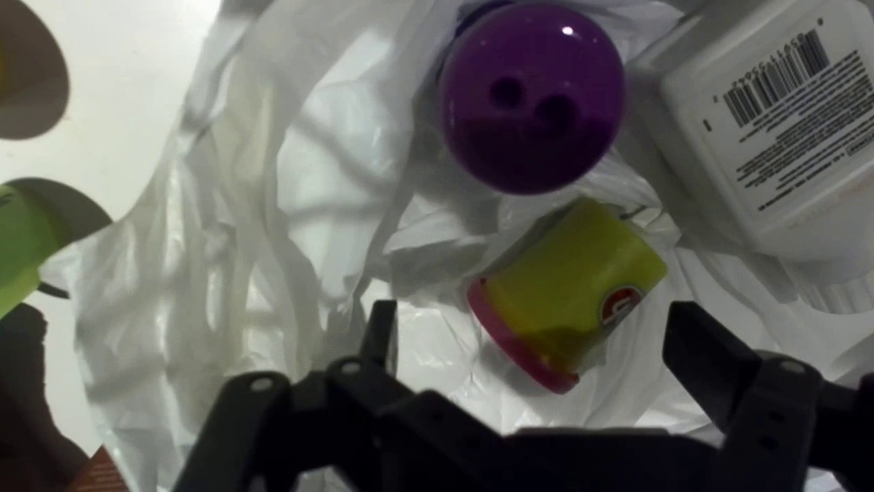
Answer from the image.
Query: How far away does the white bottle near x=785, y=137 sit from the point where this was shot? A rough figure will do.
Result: roughly 0.14 metres
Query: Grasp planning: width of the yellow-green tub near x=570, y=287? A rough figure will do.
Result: roughly 0.04 metres
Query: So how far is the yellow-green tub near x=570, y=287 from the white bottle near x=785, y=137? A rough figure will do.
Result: roughly 0.07 metres
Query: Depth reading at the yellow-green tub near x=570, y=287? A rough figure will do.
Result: roughly 0.16 metres
